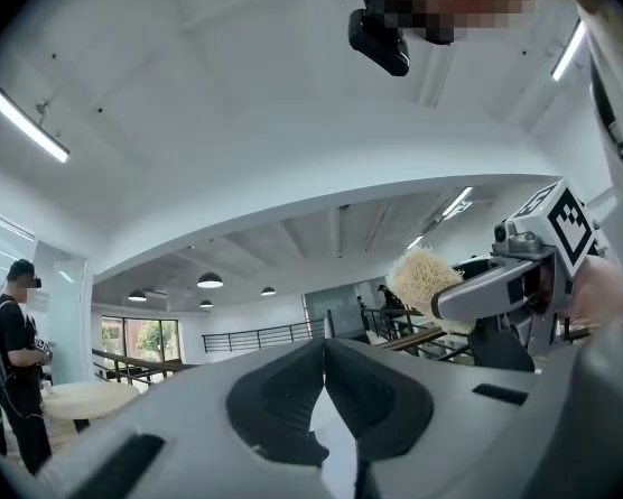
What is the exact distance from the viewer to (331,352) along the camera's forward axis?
92mm

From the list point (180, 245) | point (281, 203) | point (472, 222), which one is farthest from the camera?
point (472, 222)

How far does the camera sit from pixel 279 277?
610.9 centimetres

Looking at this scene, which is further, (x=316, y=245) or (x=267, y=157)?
(x=316, y=245)

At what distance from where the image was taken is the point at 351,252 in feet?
20.662

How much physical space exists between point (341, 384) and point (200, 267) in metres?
5.757

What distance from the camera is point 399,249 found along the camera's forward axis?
6.253 metres

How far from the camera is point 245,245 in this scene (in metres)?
4.527

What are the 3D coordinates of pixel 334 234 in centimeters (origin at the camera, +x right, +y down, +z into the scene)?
(66.6, -42.9, 489.9)

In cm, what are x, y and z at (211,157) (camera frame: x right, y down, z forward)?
(-114.1, -104.3, 166.3)

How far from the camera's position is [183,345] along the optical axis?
15.479ft

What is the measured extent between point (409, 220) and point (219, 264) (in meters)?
6.030

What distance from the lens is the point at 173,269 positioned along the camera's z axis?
14.023 feet

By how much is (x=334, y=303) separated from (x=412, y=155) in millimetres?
5475

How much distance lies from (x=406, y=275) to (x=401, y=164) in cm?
157.8

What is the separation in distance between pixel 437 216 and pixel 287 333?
6159 mm

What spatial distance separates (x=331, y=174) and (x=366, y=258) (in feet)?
17.686

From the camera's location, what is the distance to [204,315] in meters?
5.917

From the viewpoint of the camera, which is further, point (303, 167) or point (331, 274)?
point (331, 274)

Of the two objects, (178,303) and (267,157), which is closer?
(267,157)

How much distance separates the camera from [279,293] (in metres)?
5.982

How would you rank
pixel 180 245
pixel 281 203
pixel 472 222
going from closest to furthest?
1. pixel 281 203
2. pixel 180 245
3. pixel 472 222

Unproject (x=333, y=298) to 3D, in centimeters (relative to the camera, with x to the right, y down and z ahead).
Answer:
(79.3, 181.4, 602.9)
